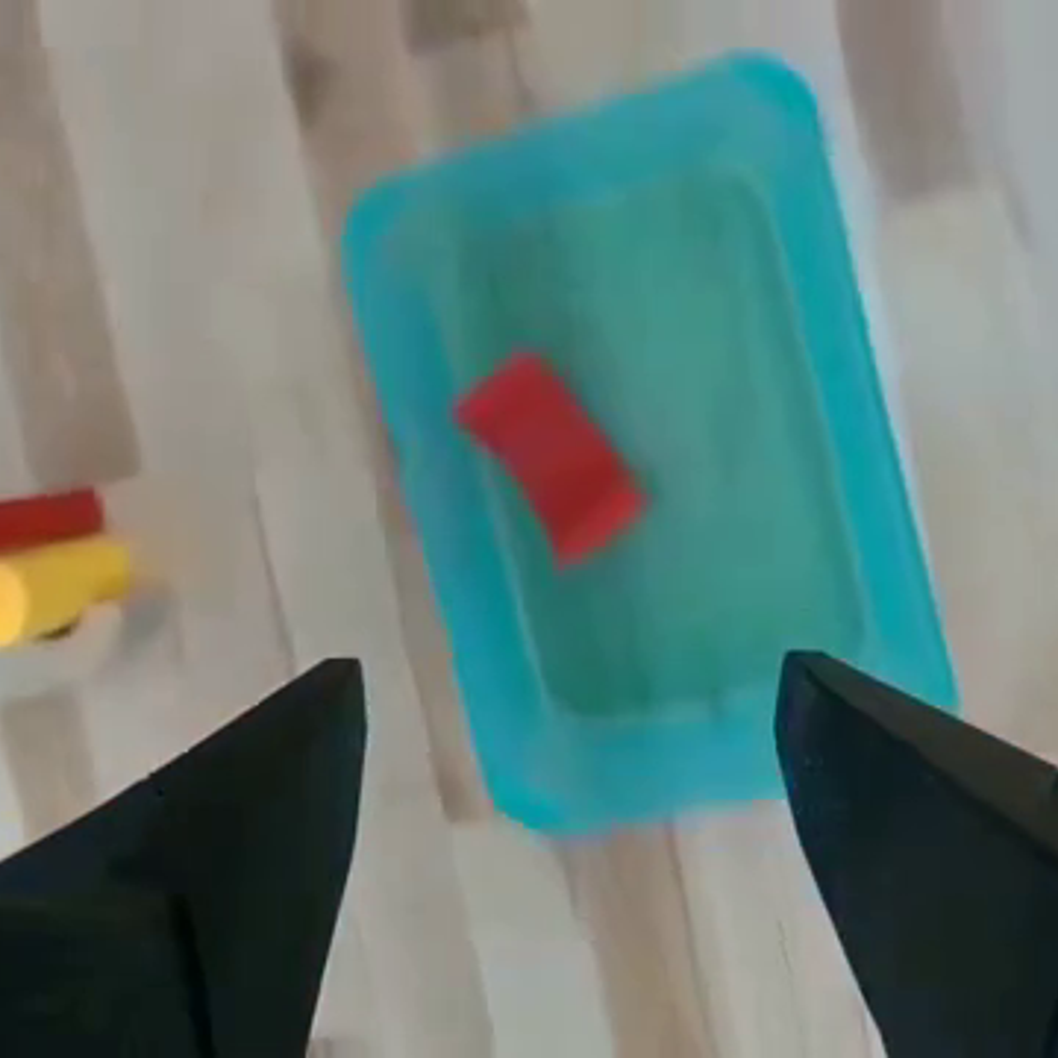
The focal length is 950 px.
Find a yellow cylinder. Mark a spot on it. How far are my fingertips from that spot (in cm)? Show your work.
Where the fingertips would meet: at (579, 695), depth ≈ 10.9 cm
Yellow cylinder: at (22, 592), depth ≈ 29.5 cm
Forward = object depth − fingertip depth = 29.5 − 10.9 = 18.6 cm
Right of the fingertips ≈ -15.6 cm
Down from the fingertips ≈ 0.0 cm
Distance = √(forward² + right² + down²) = √(18.6² + (-15.6)² + 0.0²) = 24.3 cm
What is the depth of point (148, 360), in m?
0.340
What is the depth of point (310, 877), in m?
0.084
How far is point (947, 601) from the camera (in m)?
0.297
